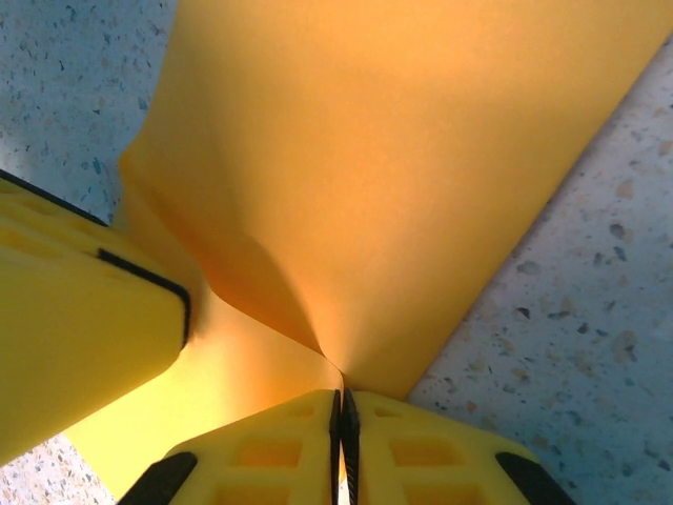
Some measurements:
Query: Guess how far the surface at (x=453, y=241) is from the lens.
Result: about 79 mm
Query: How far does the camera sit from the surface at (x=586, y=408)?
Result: about 73 mm
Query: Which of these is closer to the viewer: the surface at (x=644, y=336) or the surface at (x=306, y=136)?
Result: the surface at (x=644, y=336)
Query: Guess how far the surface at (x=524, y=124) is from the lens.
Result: about 71 mm
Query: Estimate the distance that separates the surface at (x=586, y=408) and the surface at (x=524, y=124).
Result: about 51 mm
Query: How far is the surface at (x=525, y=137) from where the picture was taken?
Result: about 71 mm
